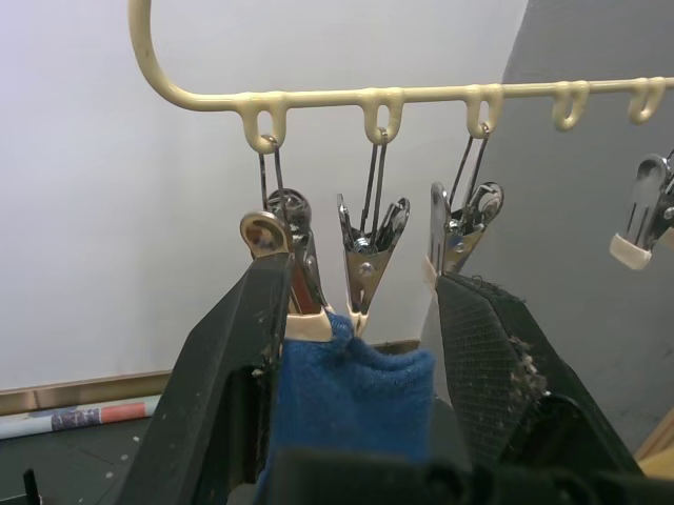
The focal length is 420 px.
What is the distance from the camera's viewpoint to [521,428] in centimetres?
6.5

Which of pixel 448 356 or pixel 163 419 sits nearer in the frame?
pixel 163 419

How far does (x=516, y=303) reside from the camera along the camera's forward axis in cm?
8.0

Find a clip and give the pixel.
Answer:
(301, 277)

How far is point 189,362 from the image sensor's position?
6.5cm

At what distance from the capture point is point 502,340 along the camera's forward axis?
72mm

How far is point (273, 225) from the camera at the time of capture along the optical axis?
154 millimetres

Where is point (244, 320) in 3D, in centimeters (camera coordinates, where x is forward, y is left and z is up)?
(7.1, 1.6, -1.2)

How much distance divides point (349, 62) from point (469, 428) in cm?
66.3

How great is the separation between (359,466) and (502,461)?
1.36 inches

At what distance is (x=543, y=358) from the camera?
67 mm

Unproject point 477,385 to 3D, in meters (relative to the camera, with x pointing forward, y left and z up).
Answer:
(0.077, -0.027, -0.025)

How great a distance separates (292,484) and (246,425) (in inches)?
0.93

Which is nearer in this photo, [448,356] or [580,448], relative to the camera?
[580,448]

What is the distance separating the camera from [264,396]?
0.065 m

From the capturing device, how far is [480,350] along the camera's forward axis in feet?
0.258
